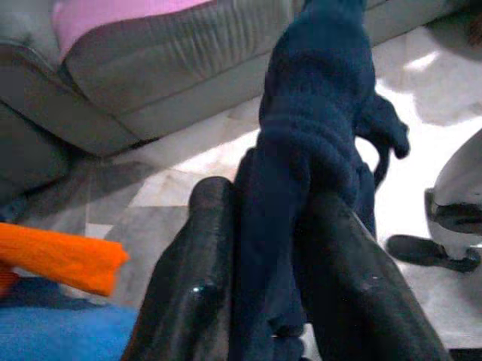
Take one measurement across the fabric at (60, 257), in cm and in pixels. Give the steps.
Actual span ≈ 7.5 cm
Opposite edges: (56, 280), (65, 234)
Span in pixels = √((65 - 56)² + (280 - 234)²) = 47 px
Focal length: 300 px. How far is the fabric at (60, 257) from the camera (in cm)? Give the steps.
Depth = focal length · actual span / span in pixels = 300 · 7.5 / 47 = 47.9 cm
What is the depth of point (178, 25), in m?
0.689
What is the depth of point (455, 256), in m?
0.645
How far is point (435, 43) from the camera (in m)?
1.026
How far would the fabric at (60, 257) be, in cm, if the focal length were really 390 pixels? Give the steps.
Depth = focal length · actual span / span in pixels = 390 · 7.5 / 47 = 62.2 cm
